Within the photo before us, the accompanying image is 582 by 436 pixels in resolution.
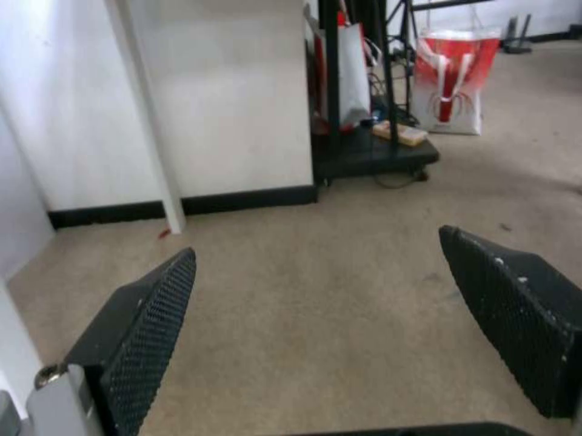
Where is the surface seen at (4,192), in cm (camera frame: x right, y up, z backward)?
(-79.6, 6.9, -80.8)

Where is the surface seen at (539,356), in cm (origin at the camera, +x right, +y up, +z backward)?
(5.8, -2.3, -6.9)

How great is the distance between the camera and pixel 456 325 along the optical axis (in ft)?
1.797

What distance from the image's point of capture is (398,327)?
0.560 meters

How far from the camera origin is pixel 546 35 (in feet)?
8.158

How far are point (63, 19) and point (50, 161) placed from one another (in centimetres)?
33.4

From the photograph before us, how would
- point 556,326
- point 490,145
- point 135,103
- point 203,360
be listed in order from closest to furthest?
point 556,326, point 203,360, point 135,103, point 490,145

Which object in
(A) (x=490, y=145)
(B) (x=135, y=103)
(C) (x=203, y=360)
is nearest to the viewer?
(C) (x=203, y=360)

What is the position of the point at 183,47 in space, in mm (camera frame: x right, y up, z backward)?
(-283, 349, -766)

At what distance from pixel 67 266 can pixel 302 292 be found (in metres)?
0.680

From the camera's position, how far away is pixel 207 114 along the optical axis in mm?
833

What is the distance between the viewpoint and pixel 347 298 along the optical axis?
63.0 centimetres

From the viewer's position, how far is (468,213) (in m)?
0.811

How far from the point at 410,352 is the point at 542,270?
488 mm

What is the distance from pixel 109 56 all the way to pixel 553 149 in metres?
1.451

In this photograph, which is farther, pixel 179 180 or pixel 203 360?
pixel 179 180

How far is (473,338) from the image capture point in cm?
52.2

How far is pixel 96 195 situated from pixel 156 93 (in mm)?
353

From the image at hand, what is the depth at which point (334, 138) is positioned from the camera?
37.97 inches

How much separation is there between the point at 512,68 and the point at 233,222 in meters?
2.144

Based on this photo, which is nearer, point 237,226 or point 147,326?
point 147,326

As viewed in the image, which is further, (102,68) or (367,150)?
(367,150)

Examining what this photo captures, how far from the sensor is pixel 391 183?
0.973 meters
